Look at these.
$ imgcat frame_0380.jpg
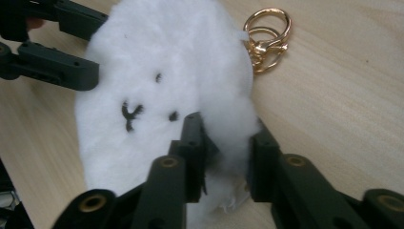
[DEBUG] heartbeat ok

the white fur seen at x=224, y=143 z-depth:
8.1 centimeters.
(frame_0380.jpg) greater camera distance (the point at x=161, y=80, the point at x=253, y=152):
The point at x=161, y=80.
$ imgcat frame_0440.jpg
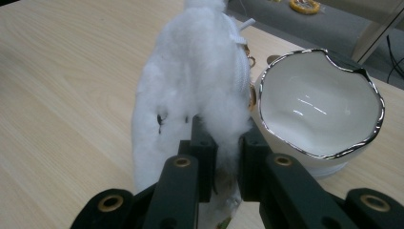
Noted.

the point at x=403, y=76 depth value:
142.1 centimeters.
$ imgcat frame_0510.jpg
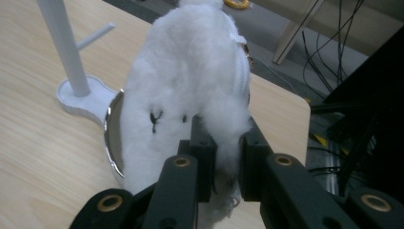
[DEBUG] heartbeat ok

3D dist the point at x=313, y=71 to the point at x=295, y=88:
33.4 centimeters.
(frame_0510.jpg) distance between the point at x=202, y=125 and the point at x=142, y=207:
4.2 centimeters.
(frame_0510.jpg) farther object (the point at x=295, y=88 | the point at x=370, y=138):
The point at x=295, y=88.
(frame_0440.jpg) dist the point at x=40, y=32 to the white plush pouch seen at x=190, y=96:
44.0 centimeters.
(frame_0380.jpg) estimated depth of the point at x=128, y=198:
5.7 centimeters.
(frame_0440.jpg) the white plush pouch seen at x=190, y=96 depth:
11.3 centimeters.
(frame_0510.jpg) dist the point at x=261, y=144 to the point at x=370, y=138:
124.7 centimeters.
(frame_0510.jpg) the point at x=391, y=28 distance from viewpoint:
114.6 centimeters.
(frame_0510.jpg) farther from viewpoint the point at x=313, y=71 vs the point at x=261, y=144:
The point at x=313, y=71.
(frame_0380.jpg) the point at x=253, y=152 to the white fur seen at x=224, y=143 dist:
1.1 centimeters.
